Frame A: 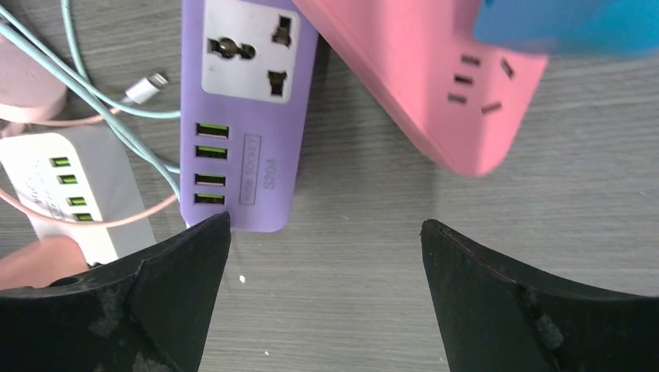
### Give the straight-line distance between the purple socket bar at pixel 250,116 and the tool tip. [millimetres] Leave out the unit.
56

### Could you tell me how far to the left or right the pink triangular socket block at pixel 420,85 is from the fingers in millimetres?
right 33

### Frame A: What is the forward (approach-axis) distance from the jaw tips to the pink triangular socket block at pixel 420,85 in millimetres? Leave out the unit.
15

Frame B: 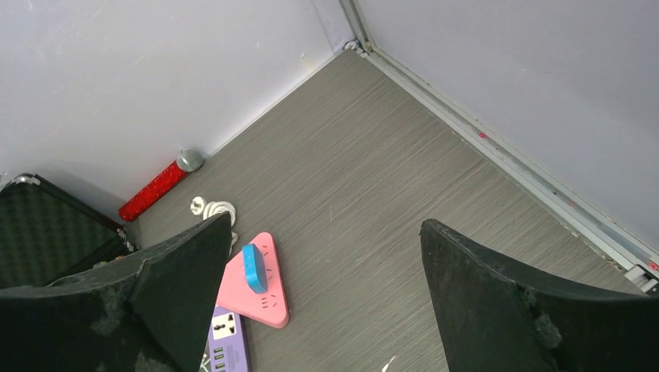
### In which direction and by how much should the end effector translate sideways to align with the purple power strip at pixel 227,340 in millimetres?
left 151

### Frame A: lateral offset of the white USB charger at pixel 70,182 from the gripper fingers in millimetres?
left 134

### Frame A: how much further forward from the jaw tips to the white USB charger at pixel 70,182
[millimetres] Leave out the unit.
30

